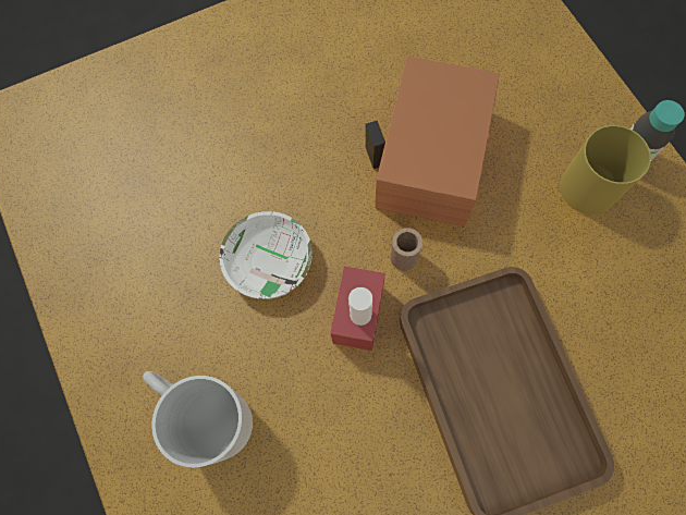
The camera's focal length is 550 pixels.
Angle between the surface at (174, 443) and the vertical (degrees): 4
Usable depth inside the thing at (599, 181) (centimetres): 7.5
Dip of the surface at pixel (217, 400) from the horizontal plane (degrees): 0
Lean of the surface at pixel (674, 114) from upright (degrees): 90
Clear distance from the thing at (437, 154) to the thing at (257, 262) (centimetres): 8.8
